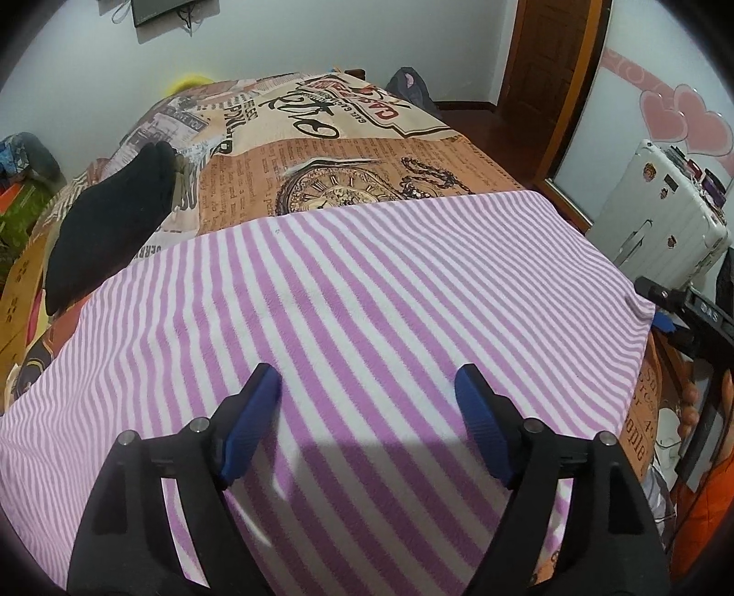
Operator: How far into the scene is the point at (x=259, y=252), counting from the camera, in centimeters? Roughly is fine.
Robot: Approx. 16 cm.
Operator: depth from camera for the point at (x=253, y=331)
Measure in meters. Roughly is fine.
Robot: Approx. 0.13 m.
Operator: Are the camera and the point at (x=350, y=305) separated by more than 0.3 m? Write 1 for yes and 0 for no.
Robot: 0
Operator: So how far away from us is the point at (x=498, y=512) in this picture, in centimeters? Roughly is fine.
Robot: Approx. 8 cm.
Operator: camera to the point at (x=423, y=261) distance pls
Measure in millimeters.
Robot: Approx. 174 mm.
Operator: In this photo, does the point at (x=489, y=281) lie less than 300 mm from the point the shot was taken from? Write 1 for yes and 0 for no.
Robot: 1
